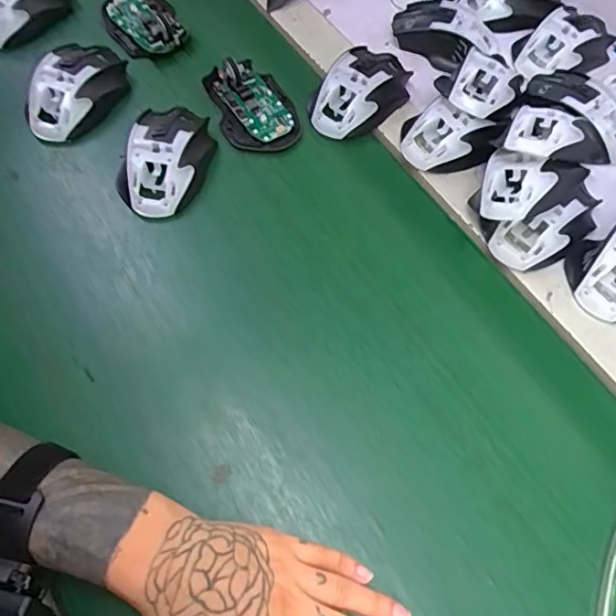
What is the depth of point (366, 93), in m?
0.503
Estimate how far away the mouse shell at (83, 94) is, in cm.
51.2
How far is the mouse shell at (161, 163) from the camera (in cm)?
47.8
